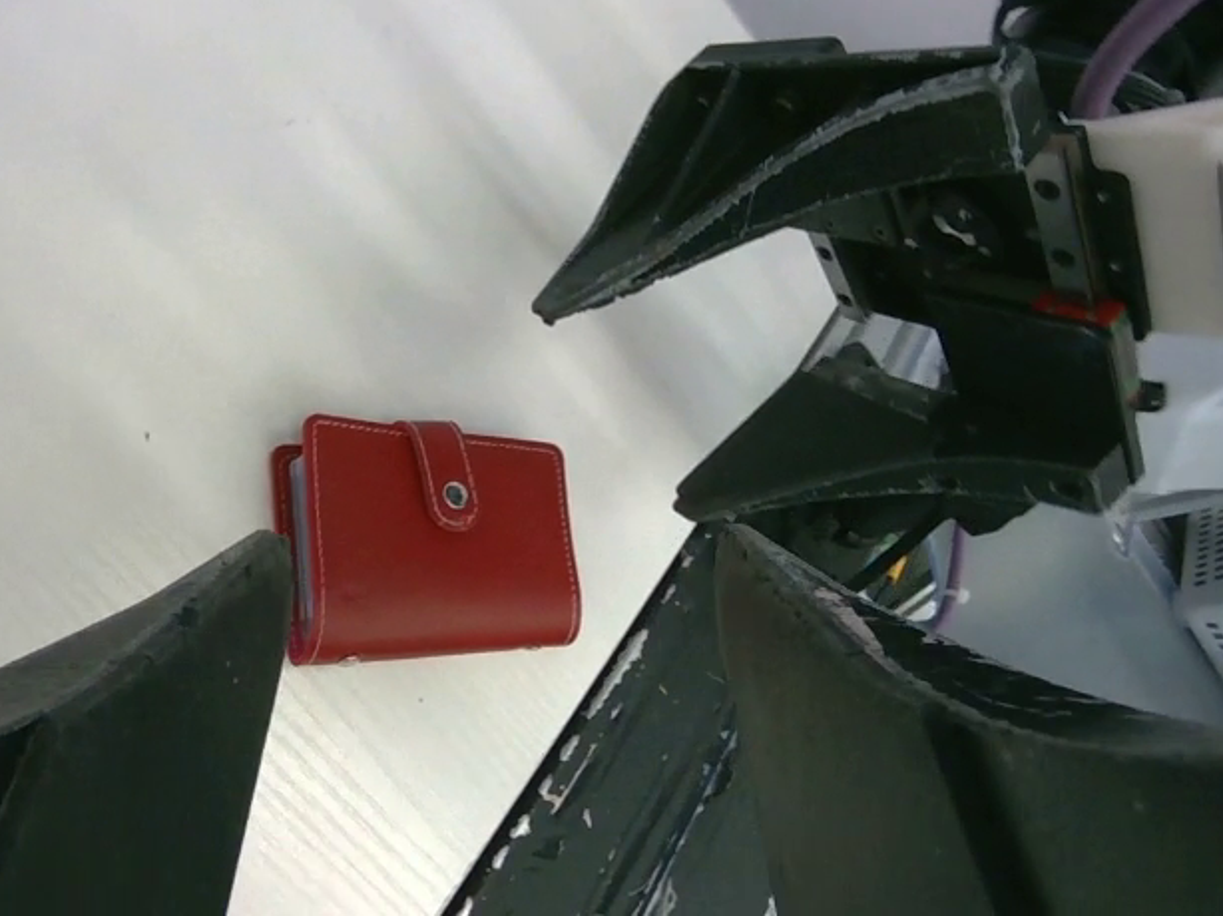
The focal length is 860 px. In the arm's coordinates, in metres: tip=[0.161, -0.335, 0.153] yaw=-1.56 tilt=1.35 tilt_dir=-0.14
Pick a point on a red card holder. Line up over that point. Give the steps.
Red card holder: pixel (437, 548)
Spot straight below the gripper: (244, 665)
Gap right in the image ≈ 0.052 m
Gap up in the image ≈ 0.039 m
Image right, in the arm's axes = (cos(yaw), sin(yaw)) = (cos(-1.56), sin(-1.56)) = (0.011, -1.000)
Image up, in the arm's axes = (-sin(yaw), cos(yaw)) = (1.000, 0.011)
Move = gap right * image right + gap up * image up = 0.052 * (0.011, -1.000) + 0.039 * (1.000, 0.011) = (0.040, -0.052) m
New position = tip + move = (0.161, -0.335) + (0.040, -0.052) = (0.201, -0.387) m
Distance to move = sqrt(0.040^2 + (-0.052)^2) = 0.066 m
Lined up to begin with (within 0.02 m)? 0.066 >= 0.02, so no
